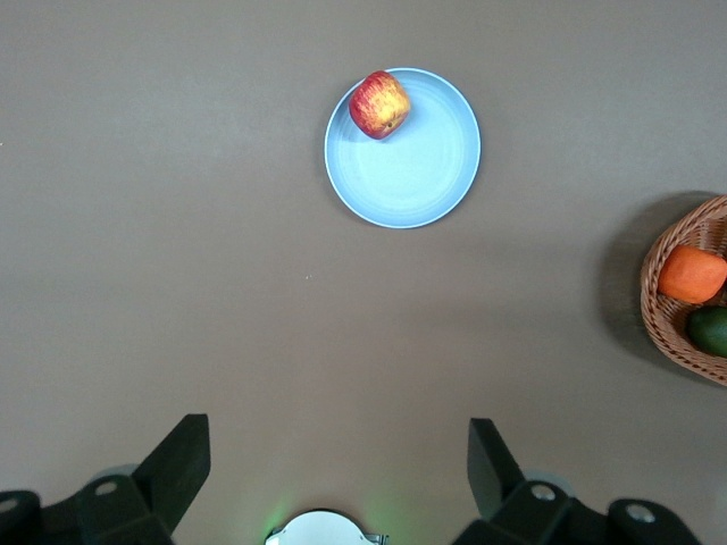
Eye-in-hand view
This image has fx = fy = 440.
Question: Shifting the orange at x=693, y=277 which way, left or right in the camera view, would widen the horizontal gap between it and the apple?
Answer: right

Question: In photo terms, if a rope tied to the orange at x=693, y=277 is pulled rightwards, does the orange at x=693, y=277 move toward the centre or away from the centre?
Answer: away from the centre

